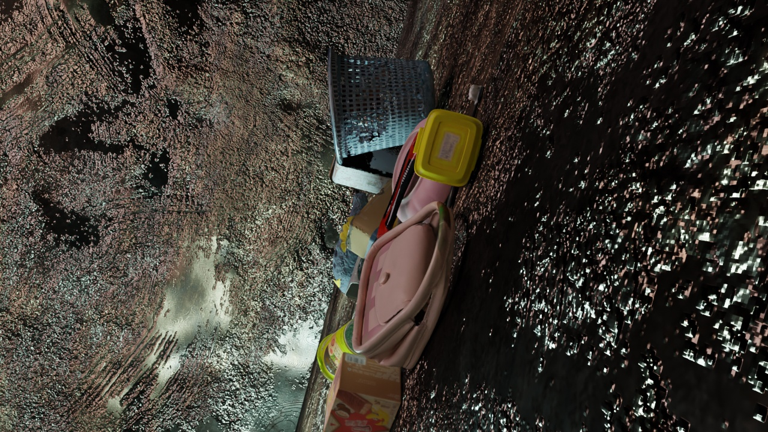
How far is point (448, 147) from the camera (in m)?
0.688
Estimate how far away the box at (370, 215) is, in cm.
102.9
